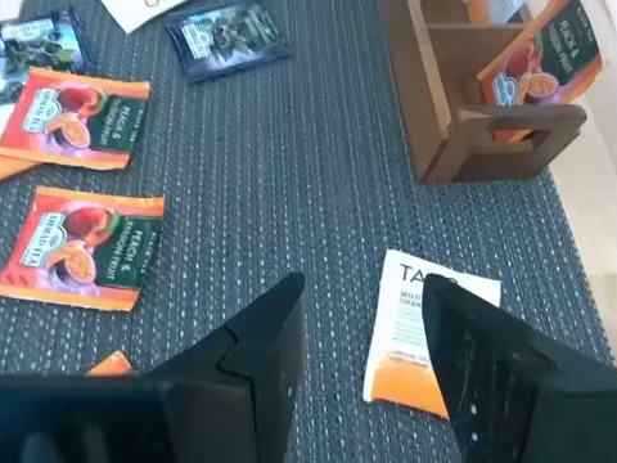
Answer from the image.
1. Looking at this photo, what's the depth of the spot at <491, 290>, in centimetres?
22.8 cm
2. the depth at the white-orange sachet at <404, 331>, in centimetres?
21.1 cm
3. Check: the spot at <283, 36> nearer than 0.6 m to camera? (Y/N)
Y
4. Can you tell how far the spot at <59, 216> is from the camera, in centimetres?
23.9 cm
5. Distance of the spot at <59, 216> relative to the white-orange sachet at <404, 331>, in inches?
7.8 in
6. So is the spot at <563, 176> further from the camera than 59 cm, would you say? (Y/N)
N
